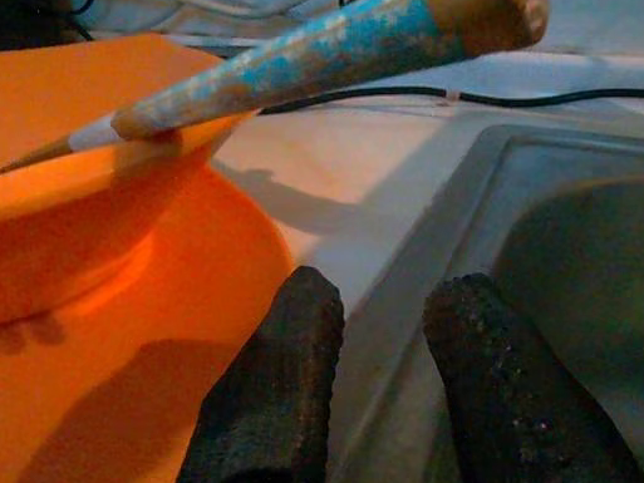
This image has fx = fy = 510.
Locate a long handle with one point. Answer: (327, 49)
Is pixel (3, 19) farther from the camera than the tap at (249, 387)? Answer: I don't see any tap in this image.
